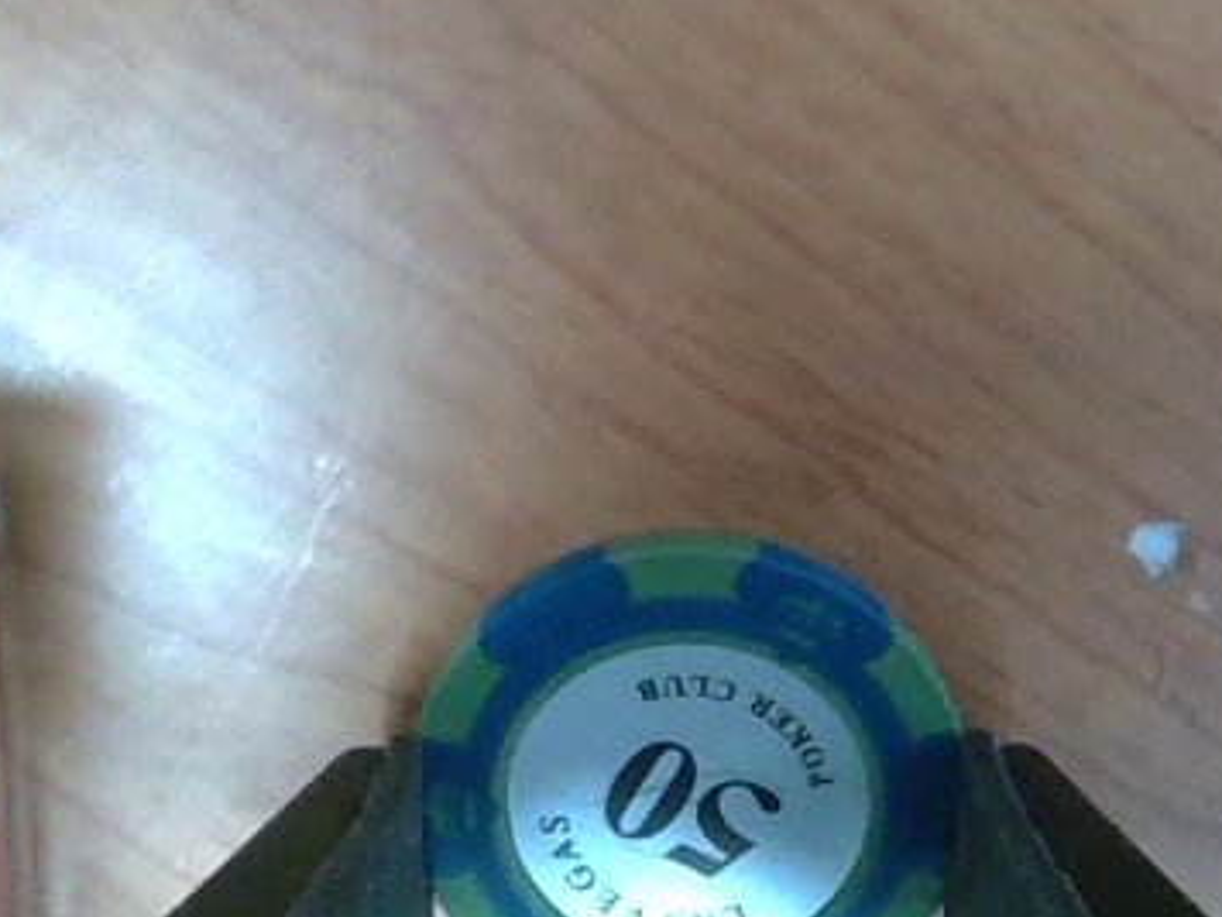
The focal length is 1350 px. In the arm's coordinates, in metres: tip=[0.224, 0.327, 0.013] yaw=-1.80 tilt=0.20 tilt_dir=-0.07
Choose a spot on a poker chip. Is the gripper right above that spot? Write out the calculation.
Poker chip: pixel (695, 740)
Going straight down, the gripper lands at: (686, 818)
Error right in the picture ~ 0.001 m
Error up in the picture ~ 0.008 m
Picture right, in the arm's axes = (cos(yaw), sin(yaw)) = (cos(-1.80), sin(-1.80)) = (-0.227, -0.974)
Picture up, in the arm's axes = (-sin(yaw), cos(yaw)) = (0.974, -0.227)
Move = error right * picture right + error up * picture up = 0.001 * (-0.227, -0.974) + 0.008 * (0.974, -0.227) = (0.008, -0.003) m
Target = tip + move = (0.224, 0.327) + (0.008, -0.003) = (0.232, 0.324) m
Length of the move = sqrt(0.008**2 + (-0.003)**2) = 0.009 m
Lined up (within 0.02 m)? 0.009 < 0.02, so yes
